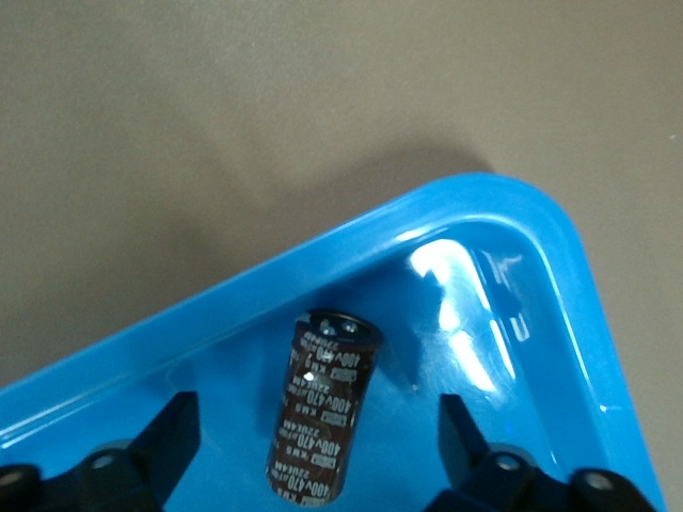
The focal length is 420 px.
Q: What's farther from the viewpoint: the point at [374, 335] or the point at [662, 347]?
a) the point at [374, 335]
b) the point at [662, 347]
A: b
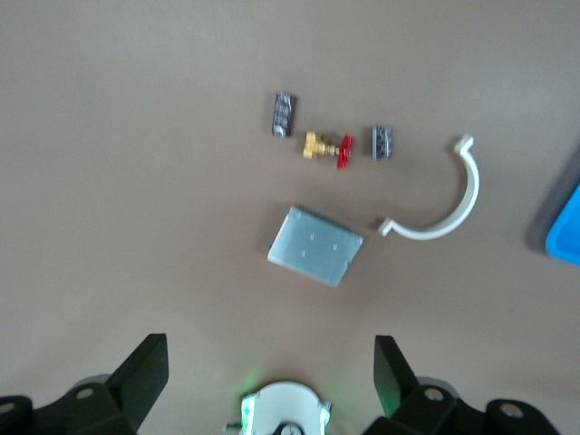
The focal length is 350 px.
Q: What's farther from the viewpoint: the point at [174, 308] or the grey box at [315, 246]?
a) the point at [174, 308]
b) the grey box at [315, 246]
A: a
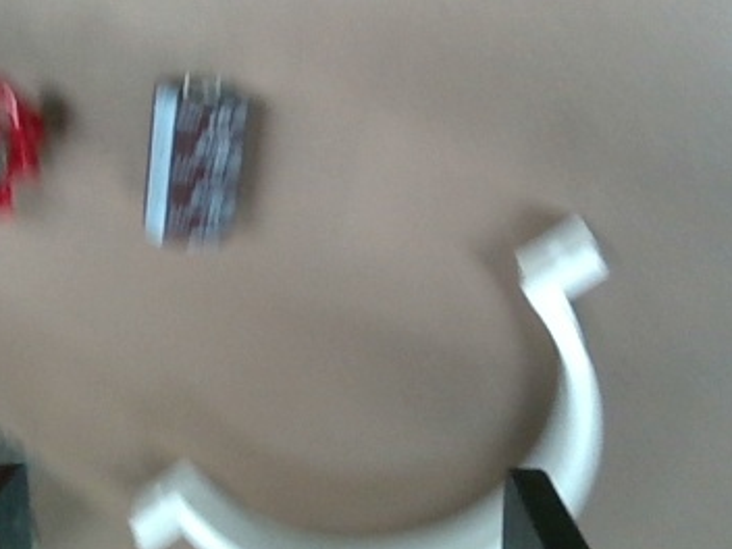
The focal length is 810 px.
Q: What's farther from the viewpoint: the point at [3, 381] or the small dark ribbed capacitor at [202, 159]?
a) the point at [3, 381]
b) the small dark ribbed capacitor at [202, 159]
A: a
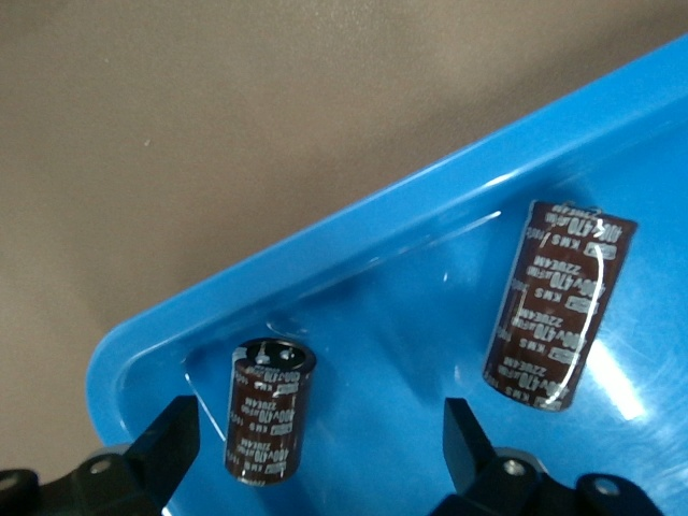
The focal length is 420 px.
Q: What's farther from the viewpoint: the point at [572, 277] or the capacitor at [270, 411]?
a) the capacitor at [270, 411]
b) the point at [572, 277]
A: a
